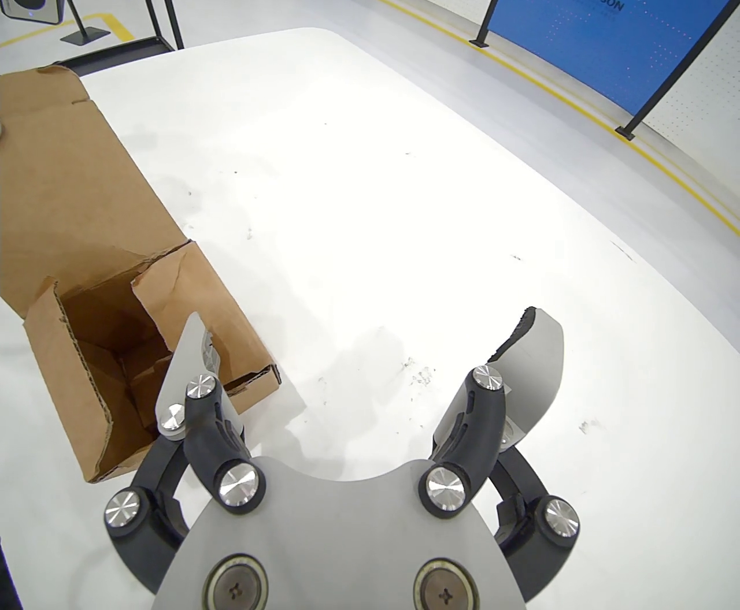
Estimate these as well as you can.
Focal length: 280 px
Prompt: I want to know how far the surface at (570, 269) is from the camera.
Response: 274 mm

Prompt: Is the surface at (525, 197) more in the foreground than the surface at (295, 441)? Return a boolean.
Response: false

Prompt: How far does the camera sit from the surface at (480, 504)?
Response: 174 mm

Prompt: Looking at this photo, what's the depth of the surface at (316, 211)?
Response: 278 mm

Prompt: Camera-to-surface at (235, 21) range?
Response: 1900 mm

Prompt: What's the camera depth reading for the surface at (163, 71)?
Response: 379 mm

